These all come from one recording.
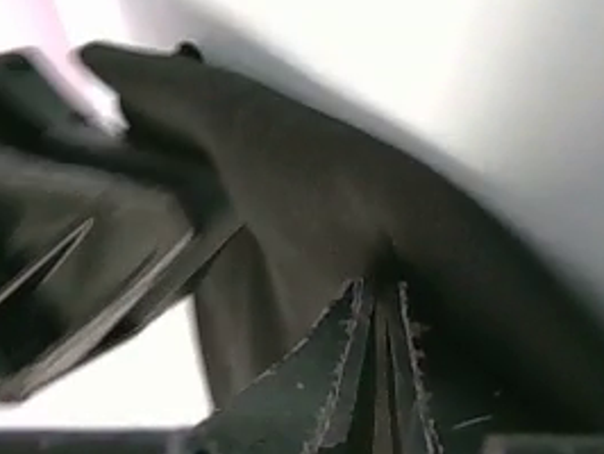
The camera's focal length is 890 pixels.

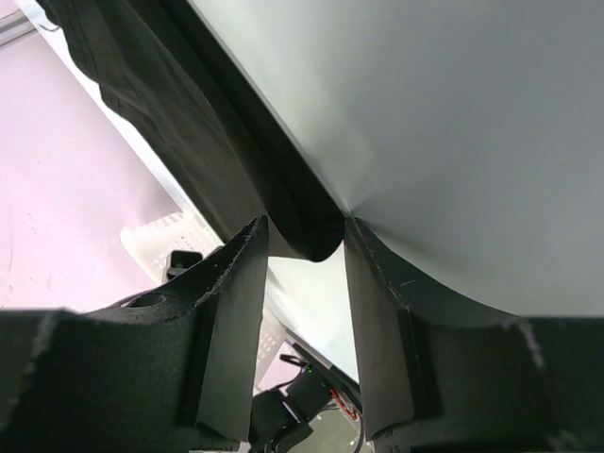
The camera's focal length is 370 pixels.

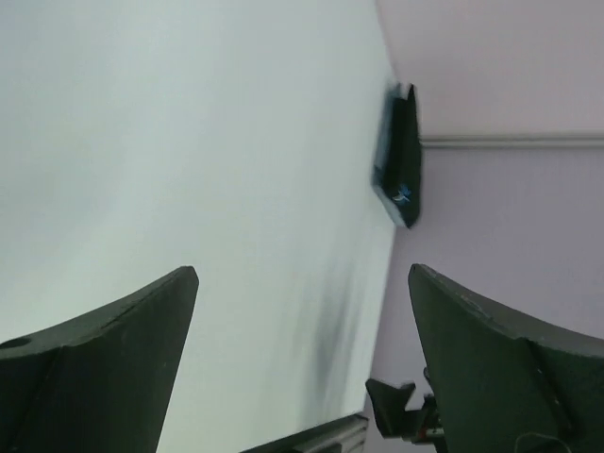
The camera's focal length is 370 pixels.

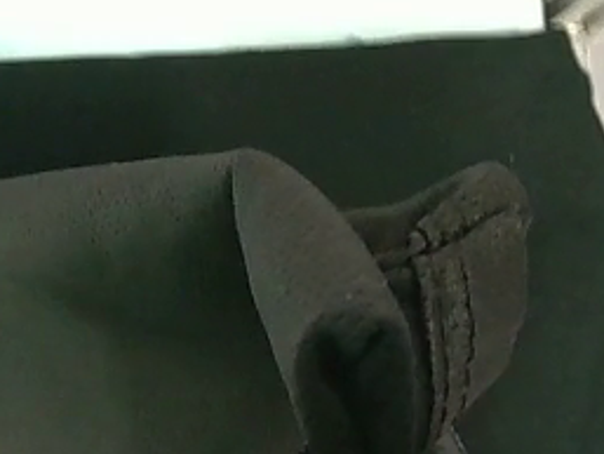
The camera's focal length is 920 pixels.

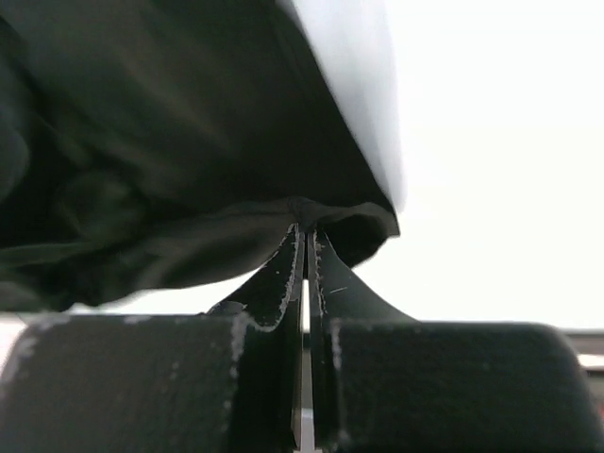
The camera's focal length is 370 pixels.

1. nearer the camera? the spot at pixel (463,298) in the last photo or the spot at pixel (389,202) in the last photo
spot at pixel (389,202) in the last photo
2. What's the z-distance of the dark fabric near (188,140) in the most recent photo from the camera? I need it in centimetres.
24.8
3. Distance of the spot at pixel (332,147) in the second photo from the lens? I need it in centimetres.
12.4
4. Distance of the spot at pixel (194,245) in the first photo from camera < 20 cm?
No.
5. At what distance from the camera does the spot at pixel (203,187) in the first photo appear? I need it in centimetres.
24.8
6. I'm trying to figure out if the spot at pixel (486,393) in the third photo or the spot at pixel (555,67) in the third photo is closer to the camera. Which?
spot at pixel (486,393) in the third photo
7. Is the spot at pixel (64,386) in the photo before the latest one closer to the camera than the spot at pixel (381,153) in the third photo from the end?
Yes.
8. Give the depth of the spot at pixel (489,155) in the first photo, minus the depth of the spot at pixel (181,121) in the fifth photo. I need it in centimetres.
-9.1
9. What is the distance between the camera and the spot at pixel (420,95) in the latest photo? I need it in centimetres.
22.5
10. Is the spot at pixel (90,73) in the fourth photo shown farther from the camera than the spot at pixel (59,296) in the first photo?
Yes.
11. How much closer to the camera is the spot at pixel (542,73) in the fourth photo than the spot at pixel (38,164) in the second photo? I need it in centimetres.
35.0
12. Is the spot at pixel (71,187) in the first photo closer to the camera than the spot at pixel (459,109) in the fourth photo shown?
Yes.
